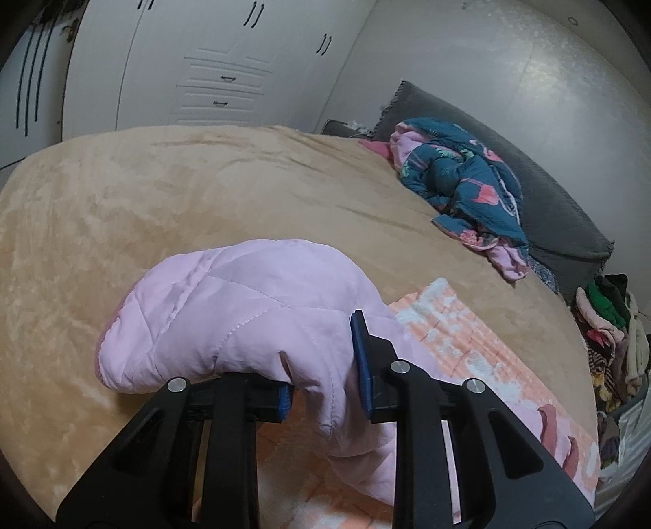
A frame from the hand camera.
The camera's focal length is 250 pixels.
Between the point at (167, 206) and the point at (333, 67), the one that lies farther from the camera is the point at (333, 67).
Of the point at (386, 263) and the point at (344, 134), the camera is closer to the point at (386, 263).
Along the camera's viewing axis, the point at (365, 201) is 729mm out.
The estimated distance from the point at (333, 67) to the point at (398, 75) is 666mm.
